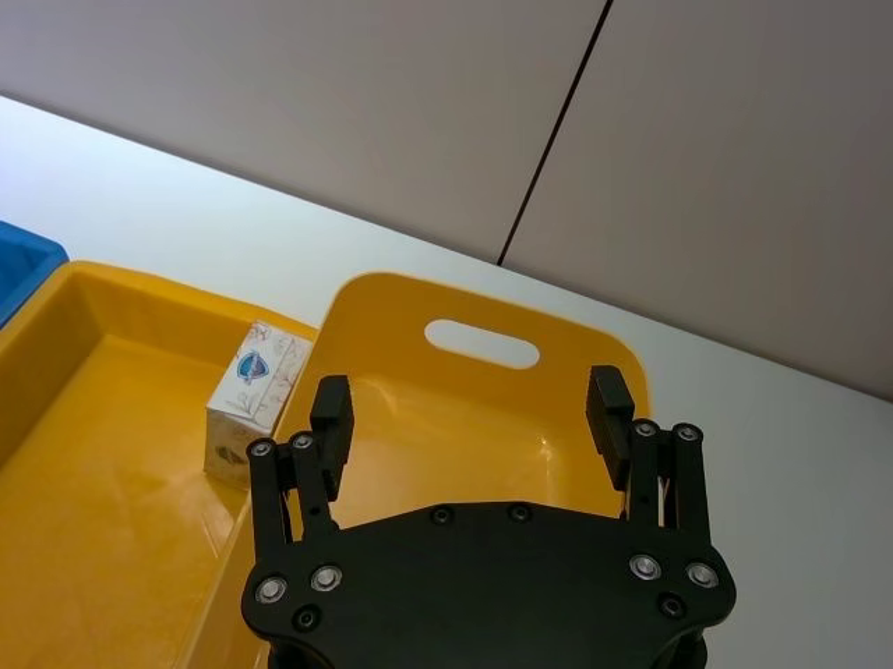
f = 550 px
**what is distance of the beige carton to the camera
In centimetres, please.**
27.9

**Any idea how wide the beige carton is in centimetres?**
3.4

